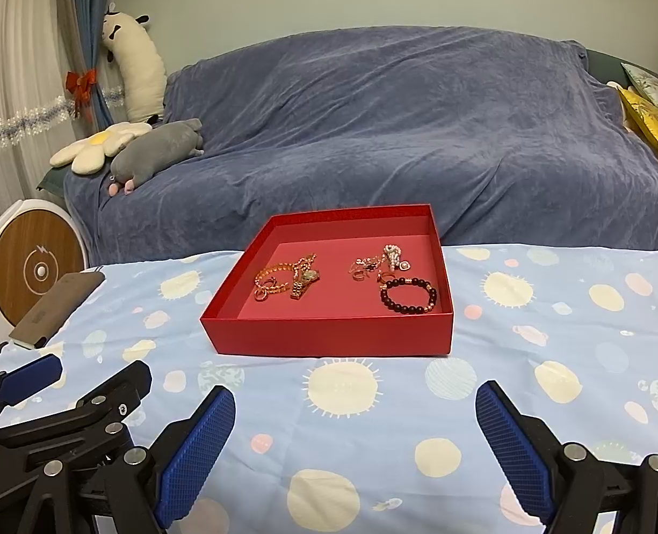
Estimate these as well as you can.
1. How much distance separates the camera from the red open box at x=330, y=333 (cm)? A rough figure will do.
29 cm
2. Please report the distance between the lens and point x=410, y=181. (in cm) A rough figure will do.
82 cm
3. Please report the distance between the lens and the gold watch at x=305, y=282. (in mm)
410 mm
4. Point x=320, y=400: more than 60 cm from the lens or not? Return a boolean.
false
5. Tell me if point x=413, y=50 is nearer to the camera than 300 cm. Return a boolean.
true
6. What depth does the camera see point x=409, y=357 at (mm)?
291 mm
